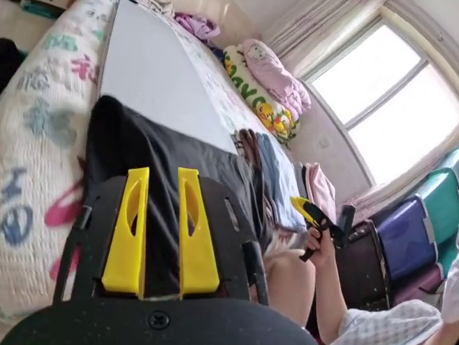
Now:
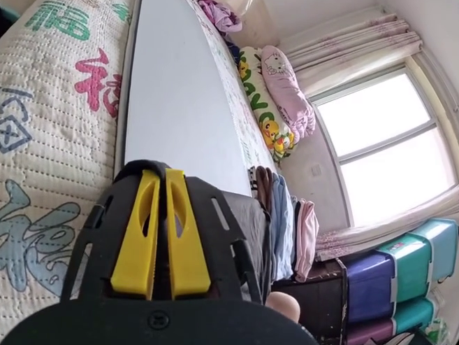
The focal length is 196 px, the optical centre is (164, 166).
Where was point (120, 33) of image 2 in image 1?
[98, 47]
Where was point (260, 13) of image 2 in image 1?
[236, 14]
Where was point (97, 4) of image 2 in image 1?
[81, 32]
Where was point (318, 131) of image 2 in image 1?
[316, 105]
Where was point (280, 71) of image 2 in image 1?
[262, 58]
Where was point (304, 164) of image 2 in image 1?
[311, 139]
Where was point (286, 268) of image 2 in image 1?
[294, 218]
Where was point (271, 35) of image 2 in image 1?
[251, 31]
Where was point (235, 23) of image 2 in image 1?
[212, 28]
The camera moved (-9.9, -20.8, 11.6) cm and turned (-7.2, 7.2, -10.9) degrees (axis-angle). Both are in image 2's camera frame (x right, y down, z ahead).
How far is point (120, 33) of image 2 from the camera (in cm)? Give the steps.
Same point in image 1: (98, 47)
Lens distortion: too large to triangulate
Depth ≈ 33.4 cm
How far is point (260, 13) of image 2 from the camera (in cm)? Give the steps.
Same point in image 1: (236, 14)
Lens distortion: too large to triangulate
Depth ≈ 180.4 cm
